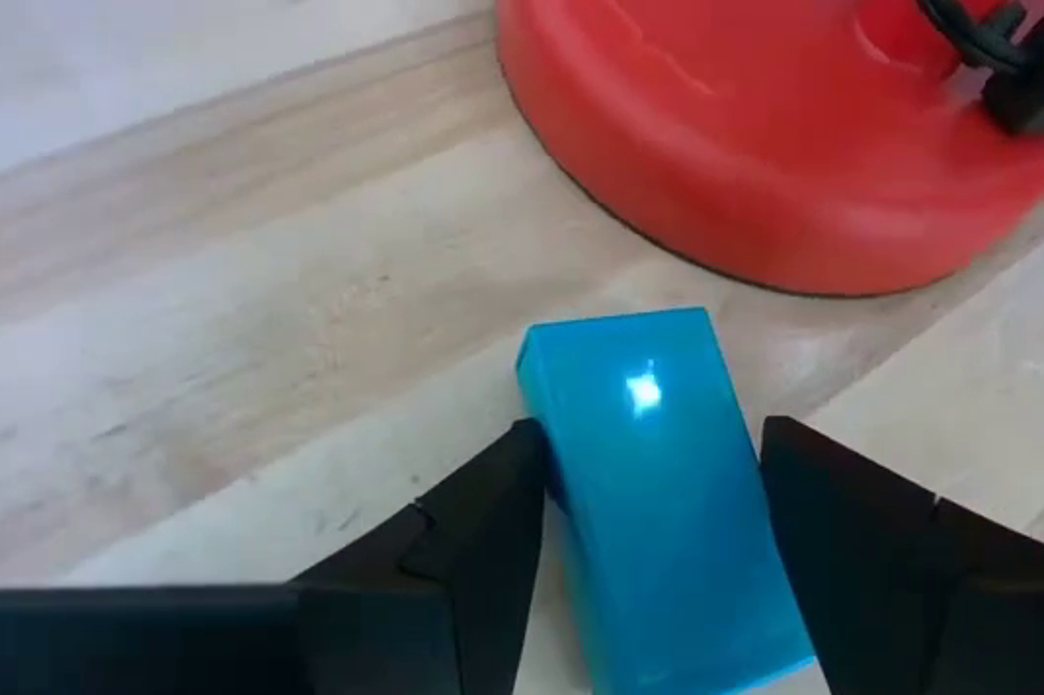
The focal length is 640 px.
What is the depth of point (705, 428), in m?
0.094
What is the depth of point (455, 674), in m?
0.062
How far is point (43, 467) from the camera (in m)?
0.091
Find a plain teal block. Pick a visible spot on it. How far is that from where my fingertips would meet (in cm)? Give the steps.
Where the fingertips would meet: pixel (671, 456), depth ≈ 10.9 cm
Plain teal block: pixel (691, 627), depth ≈ 8.5 cm
Forward = object depth − fingertip depth = 8.5 − 10.9 = -2.4 cm
Right of the fingertips ≈ 0.0 cm
Down from the fingertips ≈ 1.9 cm
Straight-line distance = √(forward² + right² + down²) = √((-2.4)² + 0.0² + 1.9²) = 3.1 cm
